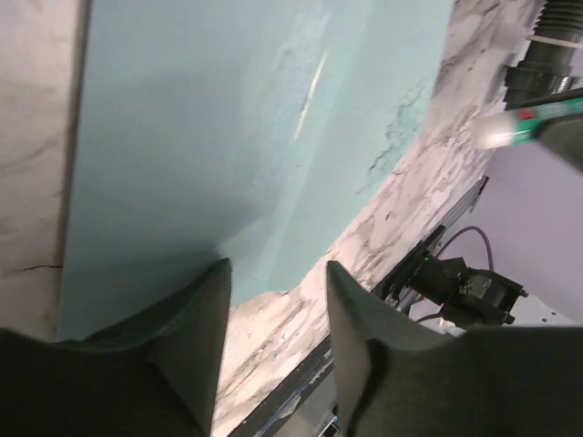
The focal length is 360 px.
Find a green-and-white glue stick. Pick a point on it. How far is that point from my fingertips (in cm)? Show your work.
Where the fingertips would meet: pixel (278, 268), depth ~ 14.9 cm
Green-and-white glue stick: pixel (511, 127), depth ~ 18.9 cm
Forward = object depth - fingertip depth = 18.9 - 14.9 = 4.0 cm
Right of the fingertips ~ 12.2 cm
Down from the fingertips ~ -6.9 cm
Total distance = sqrt(forward**2 + right**2 + down**2) = sqrt(4.0**2 + 12.2**2 + (-6.9)**2) = 14.6 cm
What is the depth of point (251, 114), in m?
0.123
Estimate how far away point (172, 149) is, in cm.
10.6
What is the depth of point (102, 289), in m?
0.113
